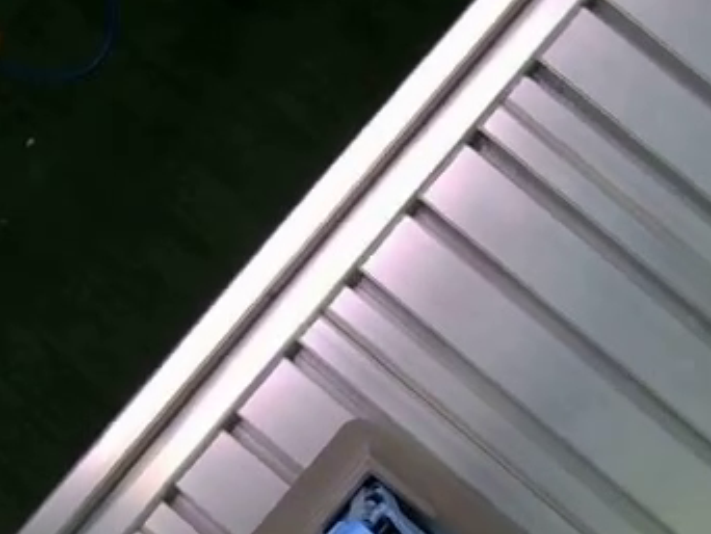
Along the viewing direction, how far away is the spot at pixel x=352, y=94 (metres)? That's 1.22 metres.
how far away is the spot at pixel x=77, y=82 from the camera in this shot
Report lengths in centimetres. 122 centimetres.
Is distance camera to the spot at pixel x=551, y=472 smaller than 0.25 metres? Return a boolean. false
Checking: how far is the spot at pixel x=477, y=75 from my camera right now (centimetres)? About 37 centimetres.
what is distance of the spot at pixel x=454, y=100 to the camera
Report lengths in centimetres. Roughly 37 centimetres.
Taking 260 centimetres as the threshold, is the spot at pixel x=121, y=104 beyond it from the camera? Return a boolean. false
